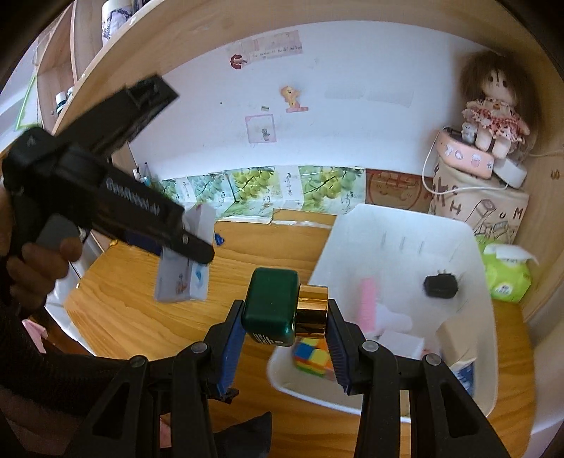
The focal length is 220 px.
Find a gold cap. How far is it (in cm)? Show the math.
Position in the image: (312, 298)
Endpoints: (296, 310), (327, 313)
Apparent size = sqrt((327 - 296)**2 + (313 - 310)**2) = 31 px
True size ~ 1.6 cm
Distance from the camera = focal length * true size / apparent size = 220 * 1.6 / 31 = 11.4 cm
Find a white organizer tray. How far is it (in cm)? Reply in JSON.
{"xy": [396, 247], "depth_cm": 38.3}
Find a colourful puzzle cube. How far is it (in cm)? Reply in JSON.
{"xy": [310, 353], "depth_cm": 22.6}
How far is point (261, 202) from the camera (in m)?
0.593
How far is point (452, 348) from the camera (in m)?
0.170
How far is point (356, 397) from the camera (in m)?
0.220
